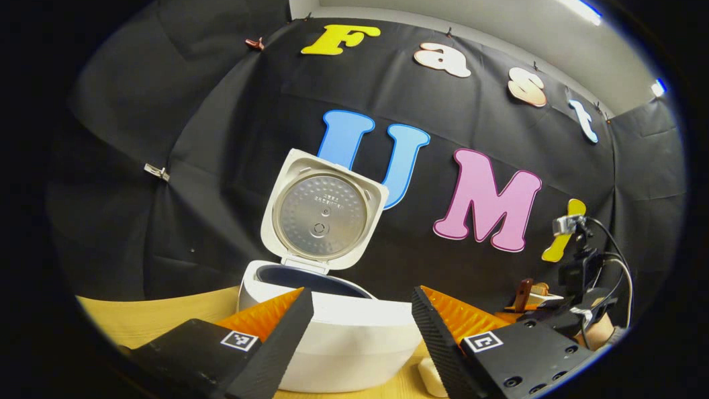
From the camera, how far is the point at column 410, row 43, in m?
about 0.704 metres

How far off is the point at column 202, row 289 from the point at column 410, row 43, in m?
about 1.401 metres

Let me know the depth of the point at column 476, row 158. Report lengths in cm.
about 56.5 centimetres

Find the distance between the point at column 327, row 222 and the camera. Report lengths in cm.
about 45.1 centimetres

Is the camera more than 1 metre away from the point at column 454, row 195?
no

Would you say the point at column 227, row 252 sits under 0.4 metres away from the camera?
no

